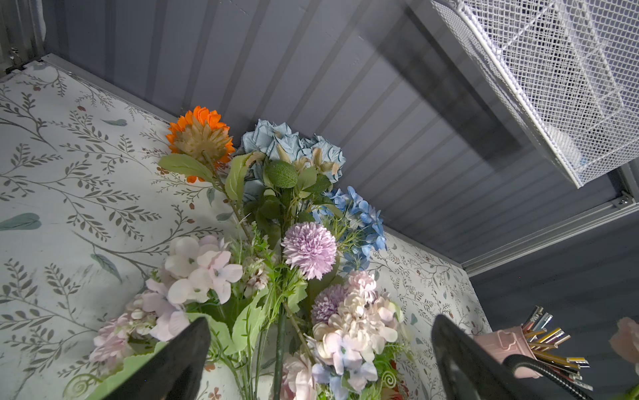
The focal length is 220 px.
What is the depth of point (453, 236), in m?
0.717
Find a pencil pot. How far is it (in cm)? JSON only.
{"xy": [504, 342], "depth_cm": 52.1}
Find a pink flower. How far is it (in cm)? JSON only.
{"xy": [309, 243], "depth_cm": 25.6}
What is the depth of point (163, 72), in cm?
36.7
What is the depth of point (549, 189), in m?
0.569
